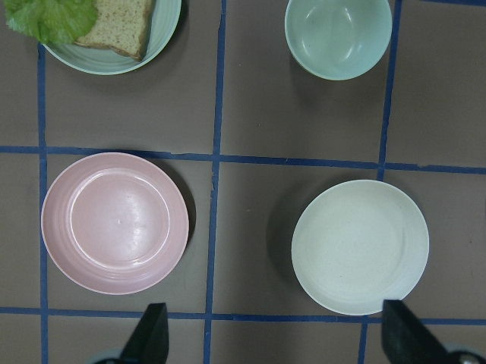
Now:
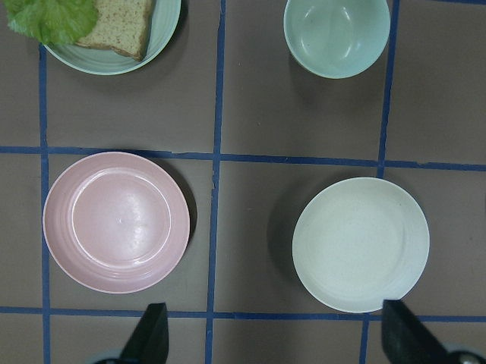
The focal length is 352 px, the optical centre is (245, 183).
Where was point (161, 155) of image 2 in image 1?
[160, 155]
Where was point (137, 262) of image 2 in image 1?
[135, 262]
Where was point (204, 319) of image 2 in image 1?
[203, 320]
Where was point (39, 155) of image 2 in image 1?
[37, 155]
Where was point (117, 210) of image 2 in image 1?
[116, 211]
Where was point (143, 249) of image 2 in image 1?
[142, 250]
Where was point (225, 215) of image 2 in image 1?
[225, 217]
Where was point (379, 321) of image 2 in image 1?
[378, 324]
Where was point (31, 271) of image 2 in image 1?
[29, 271]
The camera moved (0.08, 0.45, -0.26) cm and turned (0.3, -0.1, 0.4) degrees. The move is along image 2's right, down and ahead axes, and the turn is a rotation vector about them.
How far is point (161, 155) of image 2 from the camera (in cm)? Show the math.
Same point in image 1: (160, 155)
Lens distortion: small
Corrected for the turn = (160, 155) rotated by (-0.3, 0.1, -0.4) degrees = (160, 157)
Shift in y = 157 − 155 = 2 px, too small to triangulate
Estimated depth ≈ 50.7 cm
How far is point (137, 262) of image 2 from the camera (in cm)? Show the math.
Same point in image 1: (135, 262)
Lens distortion: small
Corrected for the turn = (135, 262) rotated by (-0.3, 0.1, -0.4) degrees = (136, 265)
Shift in y = 265 − 262 = 3 px, too small to triangulate
Estimated depth ≈ 51.8 cm
